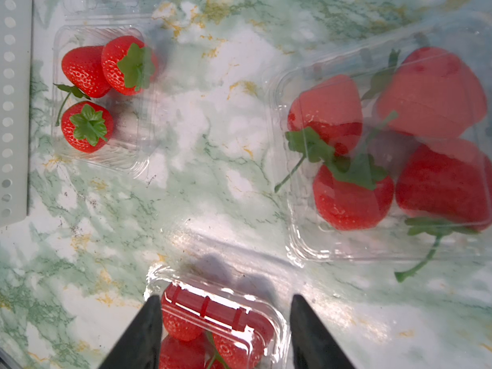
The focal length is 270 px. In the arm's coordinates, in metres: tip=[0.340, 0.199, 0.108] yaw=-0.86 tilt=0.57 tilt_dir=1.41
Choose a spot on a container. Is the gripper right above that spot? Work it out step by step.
Container: pixel (434, 94)
Where the gripper would land: (273, 230)
Offset right in the picture ≈ 0.077 m
Offset up in the picture ≈ 0.076 m
Picture right, in the arm's axes = (cos(yaw), sin(yaw)) = (cos(-0.86), sin(-0.86)) = (0.652, -0.758)
Picture up, in the arm's axes = (-sin(yaw), cos(yaw)) = (0.758, 0.652)
Move = offset right × picture right + offset up × picture up = 0.077 × (0.652, -0.758) + 0.076 × (0.758, 0.652) = (0.108, -0.009) m
Target = tip + move = (0.340, 0.199) + (0.108, -0.009) = (0.448, 0.190) m
Distance to move = √(0.108² + (-0.009)²) = 0.108 m
Lined up (within 0.02 m)? 0.108 ≥ 0.02, so no
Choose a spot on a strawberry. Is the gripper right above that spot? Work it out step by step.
Strawberry: pixel (87, 119)
Where the gripper would land: (273, 230)
Offset right in the picture ≈ -0.145 m
Offset up in the picture ≈ 0.074 m
Picture right, in the arm's axes = (cos(yaw), sin(yaw)) = (cos(-0.86), sin(-0.86)) = (0.652, -0.758)
Picture up, in the arm's axes = (-sin(yaw), cos(yaw)) = (0.758, 0.652)
Move = offset right × picture right + offset up × picture up = -0.145 × (0.652, -0.758) + 0.074 × (0.758, 0.652) = (-0.038, 0.158) m
Target = tip + move = (0.340, 0.199) + (-0.038, 0.158) = (0.302, 0.357) m
Distance to move = √((-0.038)² + 0.158²) = 0.163 m
Lined up (within 0.02 m)? 0.163 ≥ 0.02, so no
